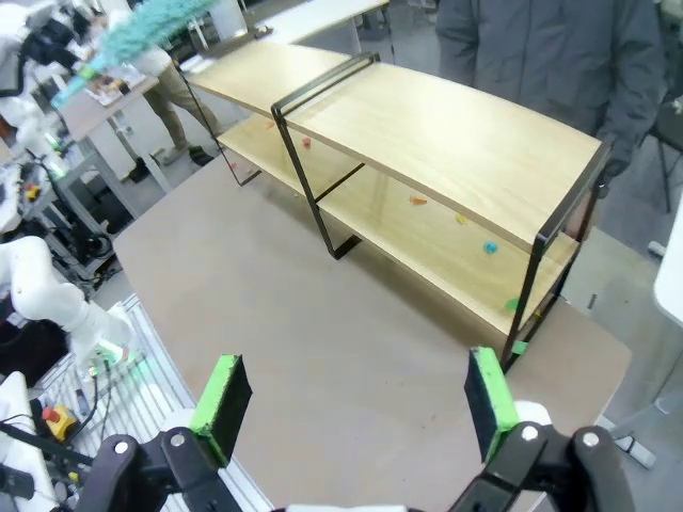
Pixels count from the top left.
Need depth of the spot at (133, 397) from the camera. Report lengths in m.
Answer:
About 0.855 metres.
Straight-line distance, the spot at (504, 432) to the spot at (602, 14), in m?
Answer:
Estimated: 0.647 metres.
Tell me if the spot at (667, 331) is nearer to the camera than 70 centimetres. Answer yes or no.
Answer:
no
